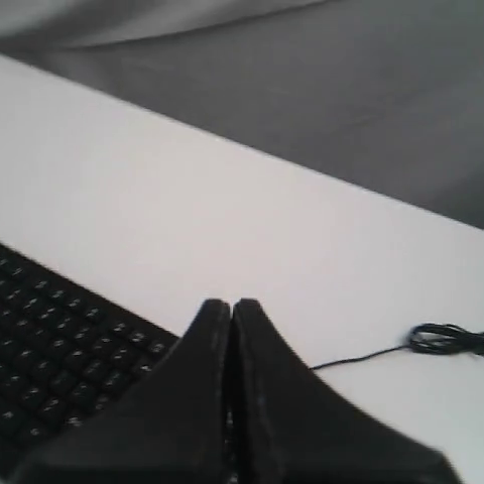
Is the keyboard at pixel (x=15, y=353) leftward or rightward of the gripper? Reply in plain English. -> The side of the gripper that the keyboard at pixel (x=15, y=353) is on is the left.
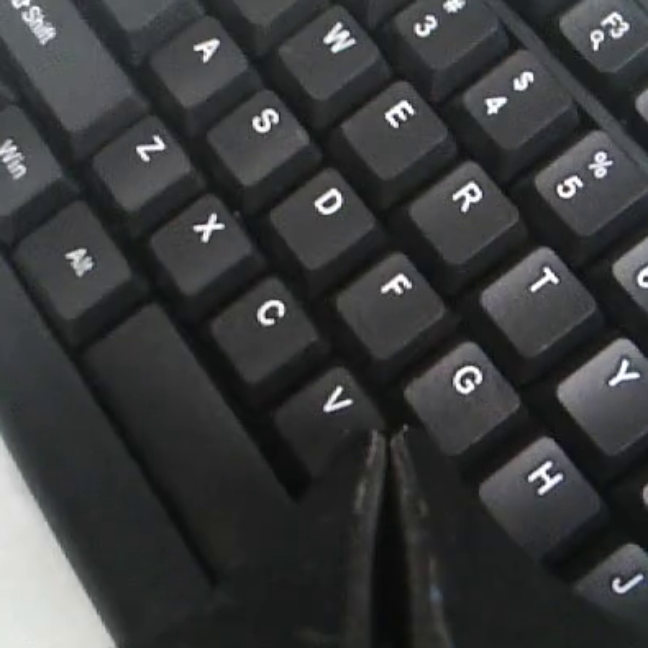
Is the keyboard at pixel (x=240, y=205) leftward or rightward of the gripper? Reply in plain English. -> The side of the gripper that the keyboard at pixel (x=240, y=205) is on is the left.
